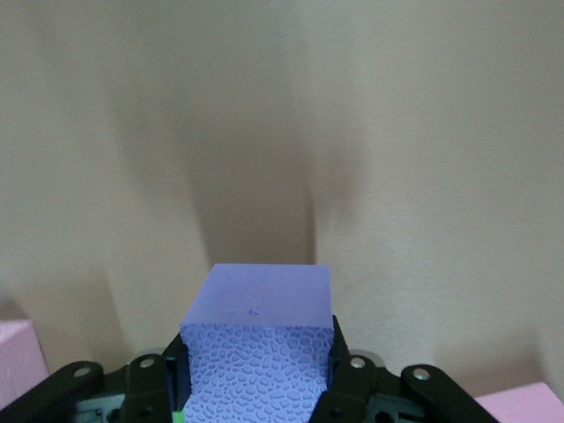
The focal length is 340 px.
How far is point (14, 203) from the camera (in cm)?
23.0
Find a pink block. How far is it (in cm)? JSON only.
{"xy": [22, 363], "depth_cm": 24.2}
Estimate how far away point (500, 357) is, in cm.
21.7
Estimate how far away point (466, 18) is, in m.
0.174
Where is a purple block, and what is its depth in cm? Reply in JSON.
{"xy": [257, 325], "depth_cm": 12.2}
